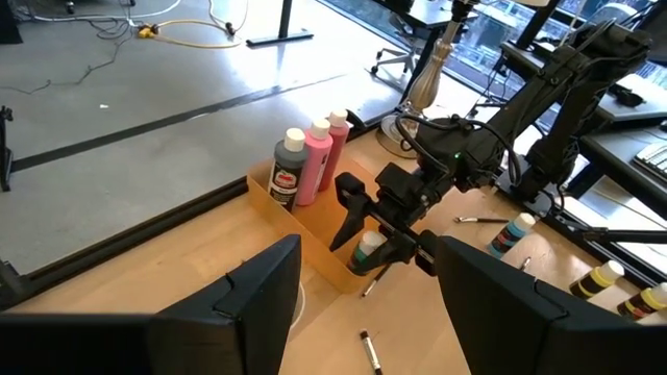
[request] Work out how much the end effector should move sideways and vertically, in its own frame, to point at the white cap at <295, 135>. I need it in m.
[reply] left 0.069 metres; down 0.033 metres
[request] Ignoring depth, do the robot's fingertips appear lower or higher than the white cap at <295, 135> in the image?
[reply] lower
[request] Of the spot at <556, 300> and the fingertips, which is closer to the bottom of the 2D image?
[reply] the spot at <556, 300>
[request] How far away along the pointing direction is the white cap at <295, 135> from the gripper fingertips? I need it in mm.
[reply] 372 millimetres
